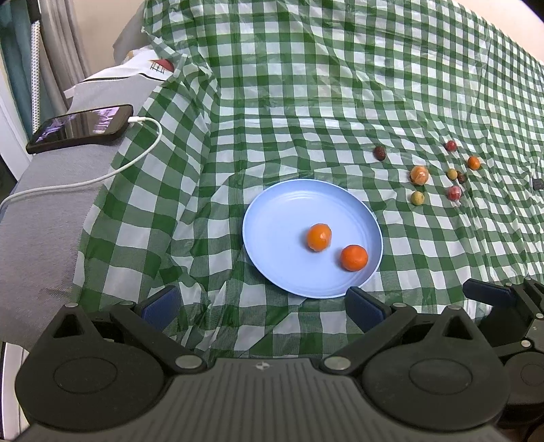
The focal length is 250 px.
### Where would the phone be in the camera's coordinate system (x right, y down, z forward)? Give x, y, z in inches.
(-8.1, -5.1, 10.0)

